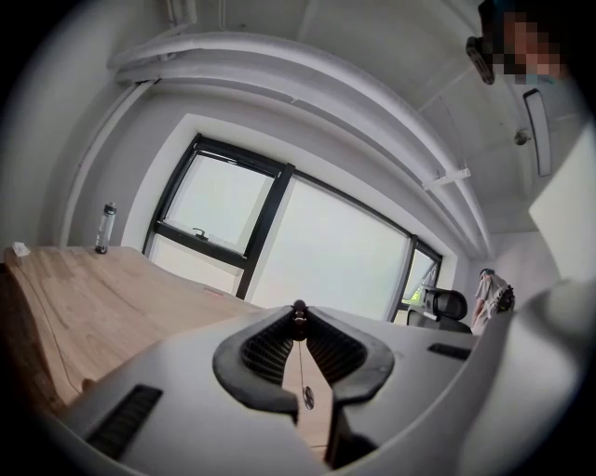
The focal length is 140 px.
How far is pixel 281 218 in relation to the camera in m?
1.200

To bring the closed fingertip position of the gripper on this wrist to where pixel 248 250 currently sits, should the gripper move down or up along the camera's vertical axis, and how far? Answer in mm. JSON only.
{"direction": "down", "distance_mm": 44}

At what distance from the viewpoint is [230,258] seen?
1.026m

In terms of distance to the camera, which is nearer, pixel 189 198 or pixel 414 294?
pixel 189 198

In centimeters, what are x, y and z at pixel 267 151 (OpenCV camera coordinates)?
(-24.6, -71.8, 103.9)

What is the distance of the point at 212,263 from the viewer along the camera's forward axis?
1030 mm

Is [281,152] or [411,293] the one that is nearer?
[281,152]

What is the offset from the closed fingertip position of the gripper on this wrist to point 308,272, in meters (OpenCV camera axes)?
(0.090, 0.260, 1.119)

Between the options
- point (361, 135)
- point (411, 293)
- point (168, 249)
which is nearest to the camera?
point (361, 135)

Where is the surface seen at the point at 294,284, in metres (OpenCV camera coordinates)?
(-0.026, 0.414, 1.195)

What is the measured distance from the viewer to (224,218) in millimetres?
1088

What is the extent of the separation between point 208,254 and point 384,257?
1736 mm

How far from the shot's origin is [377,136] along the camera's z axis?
755 millimetres

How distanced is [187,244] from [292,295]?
38.75 inches

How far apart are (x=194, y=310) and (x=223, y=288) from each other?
2.126ft

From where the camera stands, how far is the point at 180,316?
0.370 m

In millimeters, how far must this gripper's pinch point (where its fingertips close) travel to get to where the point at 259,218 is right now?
1022

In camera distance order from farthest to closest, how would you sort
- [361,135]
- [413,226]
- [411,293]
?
[411,293], [413,226], [361,135]

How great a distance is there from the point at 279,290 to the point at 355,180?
1108 mm

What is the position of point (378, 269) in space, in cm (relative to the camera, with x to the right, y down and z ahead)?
(89.0, 34.6, 140.7)

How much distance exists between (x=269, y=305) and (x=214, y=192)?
1078mm

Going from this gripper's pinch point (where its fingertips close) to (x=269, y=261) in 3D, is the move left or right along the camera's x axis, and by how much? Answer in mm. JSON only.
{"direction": "left", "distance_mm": 244}

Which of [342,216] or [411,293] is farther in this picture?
[411,293]

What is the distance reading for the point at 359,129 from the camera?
767mm

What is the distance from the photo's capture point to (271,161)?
3.715ft

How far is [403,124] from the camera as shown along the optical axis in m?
0.615

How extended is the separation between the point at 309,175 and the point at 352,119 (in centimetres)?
58.9
